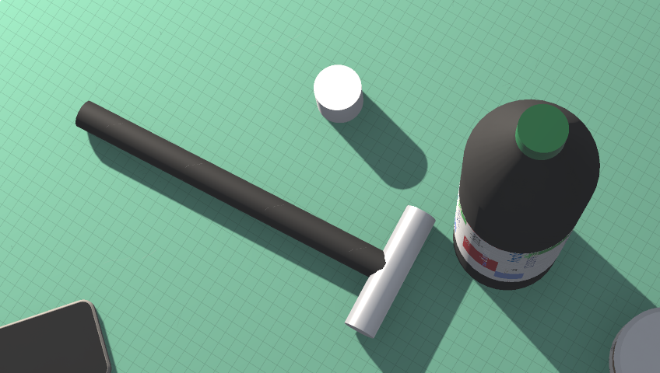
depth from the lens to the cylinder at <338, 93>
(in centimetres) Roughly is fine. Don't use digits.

One hundred two centimetres

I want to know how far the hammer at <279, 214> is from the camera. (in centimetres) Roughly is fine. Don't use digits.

One hundred one centimetres

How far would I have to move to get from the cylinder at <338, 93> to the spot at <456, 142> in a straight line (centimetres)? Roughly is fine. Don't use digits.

Eleven centimetres

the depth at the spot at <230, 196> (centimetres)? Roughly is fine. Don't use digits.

One hundred two centimetres

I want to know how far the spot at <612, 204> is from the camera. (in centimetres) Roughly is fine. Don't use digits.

One hundred two centimetres

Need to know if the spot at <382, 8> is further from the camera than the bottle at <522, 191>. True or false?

True

